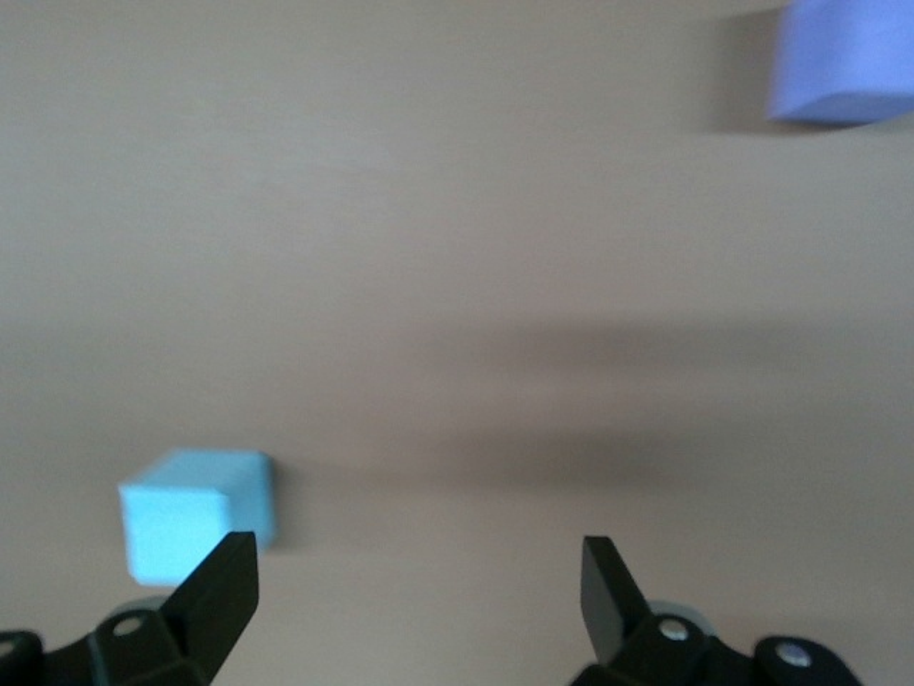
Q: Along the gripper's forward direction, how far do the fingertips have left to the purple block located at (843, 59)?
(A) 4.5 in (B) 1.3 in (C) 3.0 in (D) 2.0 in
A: (A)
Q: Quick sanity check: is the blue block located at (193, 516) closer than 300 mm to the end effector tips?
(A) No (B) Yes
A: (B)
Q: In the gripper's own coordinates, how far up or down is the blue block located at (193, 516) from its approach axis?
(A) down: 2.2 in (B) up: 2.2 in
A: (A)
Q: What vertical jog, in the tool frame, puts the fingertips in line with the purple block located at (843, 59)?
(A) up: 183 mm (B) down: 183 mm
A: (A)
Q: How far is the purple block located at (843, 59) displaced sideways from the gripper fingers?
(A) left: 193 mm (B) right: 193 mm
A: (B)
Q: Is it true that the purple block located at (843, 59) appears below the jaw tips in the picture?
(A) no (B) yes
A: (A)
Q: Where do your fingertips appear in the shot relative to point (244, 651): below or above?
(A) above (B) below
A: (A)
